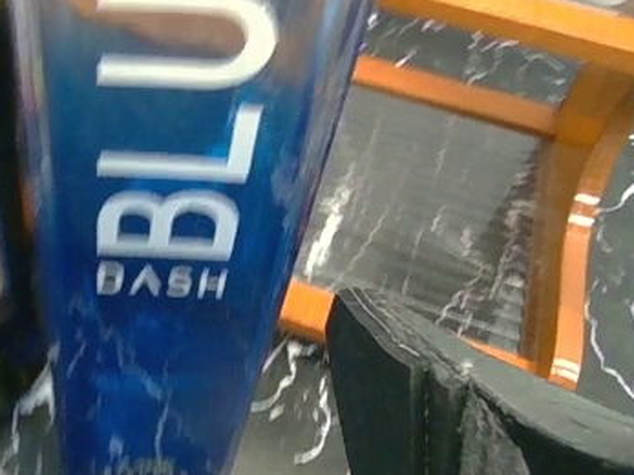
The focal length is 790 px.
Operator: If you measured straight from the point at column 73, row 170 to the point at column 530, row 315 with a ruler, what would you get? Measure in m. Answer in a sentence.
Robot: A string stretched from the point at column 73, row 170 to the point at column 530, row 315 would measure 0.276 m.
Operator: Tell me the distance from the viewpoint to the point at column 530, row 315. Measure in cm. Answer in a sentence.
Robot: The camera sees the point at column 530, row 315 at a depth of 38.1 cm.
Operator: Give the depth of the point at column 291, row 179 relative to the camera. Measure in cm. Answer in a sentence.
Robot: Along the camera's viewing axis, the point at column 291, row 179 is 15.7 cm out.
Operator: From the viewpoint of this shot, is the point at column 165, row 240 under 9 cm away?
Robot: No.
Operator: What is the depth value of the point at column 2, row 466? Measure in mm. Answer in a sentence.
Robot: Looking through the camera, the point at column 2, row 466 is about 291 mm away.
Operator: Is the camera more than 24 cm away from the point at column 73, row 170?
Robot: No.
